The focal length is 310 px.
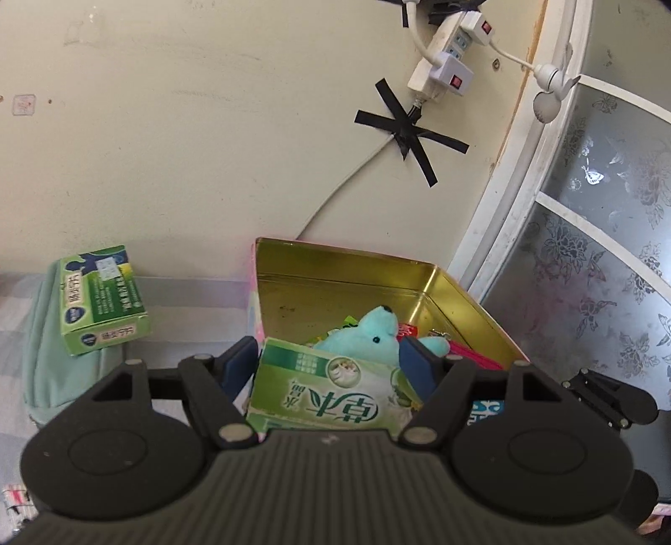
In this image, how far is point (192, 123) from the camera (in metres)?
0.296

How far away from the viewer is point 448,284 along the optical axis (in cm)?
47.8

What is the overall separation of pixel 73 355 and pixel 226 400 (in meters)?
0.215

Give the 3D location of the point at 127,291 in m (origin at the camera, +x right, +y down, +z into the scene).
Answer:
(-0.175, 0.018, 0.234)

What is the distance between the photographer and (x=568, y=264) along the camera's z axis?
0.458 metres

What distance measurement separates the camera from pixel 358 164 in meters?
0.418

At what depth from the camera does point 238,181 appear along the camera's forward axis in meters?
0.360

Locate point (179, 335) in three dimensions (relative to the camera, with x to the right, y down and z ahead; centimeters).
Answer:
(-15.5, 6.7, 29.8)

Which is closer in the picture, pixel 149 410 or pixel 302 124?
pixel 149 410

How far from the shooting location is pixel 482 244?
0.588 metres

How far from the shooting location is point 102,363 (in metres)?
0.193

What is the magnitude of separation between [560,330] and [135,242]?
27.91 inches

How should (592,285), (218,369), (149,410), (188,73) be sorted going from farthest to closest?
(592,285), (188,73), (218,369), (149,410)

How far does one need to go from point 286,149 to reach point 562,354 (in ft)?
1.942

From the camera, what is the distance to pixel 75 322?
186mm

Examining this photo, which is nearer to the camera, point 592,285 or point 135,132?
point 135,132

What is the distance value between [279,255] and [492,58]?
0.495m
